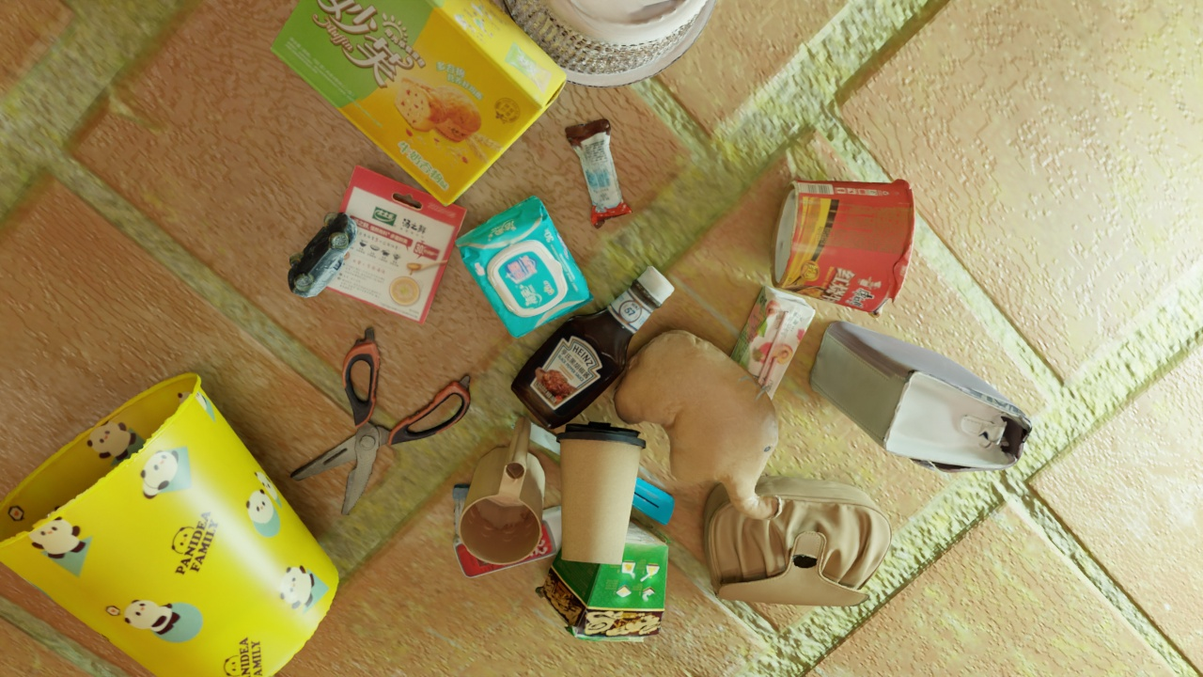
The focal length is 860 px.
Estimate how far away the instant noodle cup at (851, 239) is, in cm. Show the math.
Edge pixels: (774, 247), (911, 247)
Actual size ≈ 13.6 cm
Size in pixels = 911 - 774 = 137 px
Distance = focal length * actual size / size in pixels = 860 * 13.6 / 137 = 85.4 cm
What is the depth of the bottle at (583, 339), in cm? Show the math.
Edge pixels: (529, 413), (665, 277)
Actual size ≈ 19.9 cm
Size in pixels = sqrt((665 - 529)^2 + (413 - 277)^2) = 192 px
Distance = focal length * actual size / size in pixels = 860 * 19.9 / 192 = 89.1 cm
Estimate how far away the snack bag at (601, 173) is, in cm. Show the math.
Edge pixels: (585, 122), (614, 217)
Actual size ≈ 9.8 cm
Size in pixels = sqrt((614 - 585)^2 + (217 - 122)^2) = 99 px
Distance = focal length * actual size / size in pixels = 860 * 9.8 / 99 = 85.1 cm
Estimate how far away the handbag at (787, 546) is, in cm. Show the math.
Edge pixels: (703, 538), (891, 538)
Actual size ≈ 21.2 cm
Size in pixels = 891 - 703 = 188 px
Distance = focal length * actual size / size in pixels = 860 * 21.2 / 188 = 97.0 cm
